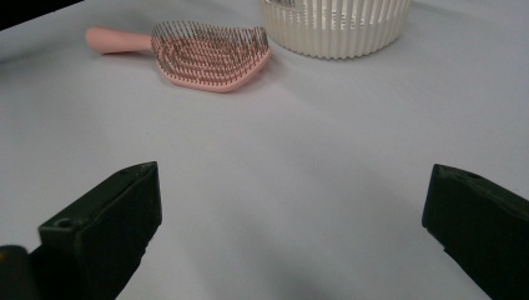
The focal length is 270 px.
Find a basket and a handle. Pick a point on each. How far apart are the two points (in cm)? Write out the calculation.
Basket: pixel (323, 28), depth ~ 22.8 cm
Handle: pixel (107, 40), depth ~ 29.5 cm
Difference in the image plane ~ 22.2 cm
Depth difference = 29.5 - 22.8 = 6.7 cm
Distance = sqrt(difference in the image plane**2 + depth difference**2) = sqrt(22.2**2 + 6.7**2) = 23.2 cm
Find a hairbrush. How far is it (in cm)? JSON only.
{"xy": [212, 56], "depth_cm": 25.9}
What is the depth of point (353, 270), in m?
0.139
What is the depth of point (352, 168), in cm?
17.7
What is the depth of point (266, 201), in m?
0.171
